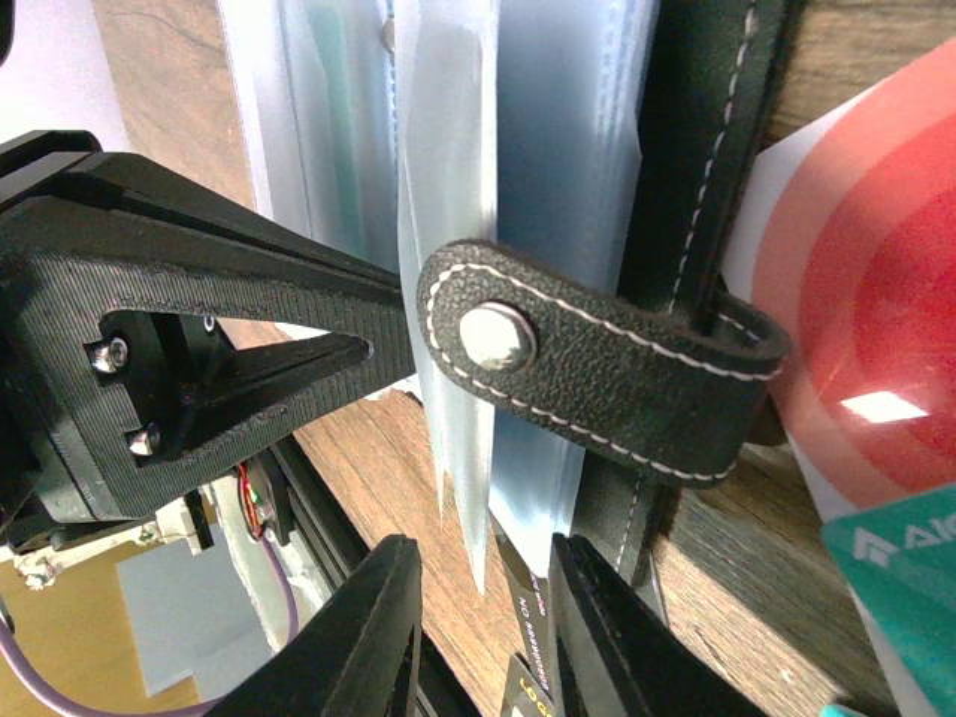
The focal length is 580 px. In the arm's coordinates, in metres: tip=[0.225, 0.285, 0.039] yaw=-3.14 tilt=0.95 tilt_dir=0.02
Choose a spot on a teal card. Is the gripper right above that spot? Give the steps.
Teal card: at (894, 551)
Where the gripper would land: (581, 517)
Gap right in the image: about 0.043 m
Gap up in the image: about 0.024 m, after correcting for the viewing angle (in raw pixels, the point is below the landing spot)
Image right, in the arm's axes = (cos(yaw), sin(yaw)) = (cos(-3.14), sin(-3.14)) = (-1.000, -0.002)
Image up, in the arm's axes = (-sin(yaw), cos(yaw)) = (0.002, -1.000)
Move = gap right * image right + gap up * image up = 0.043 * (-1.000, -0.002) + 0.024 * (0.002, -1.000) = (-0.043, -0.024) m
New position = tip + move = (0.225, 0.285) + (-0.043, -0.024) = (0.182, 0.261) m
Length of the move = sqrt((-0.043)^2 + (-0.024)^2) = 0.049 m
Lined up (within 0.02 m)? 0.049 >= 0.02, so no
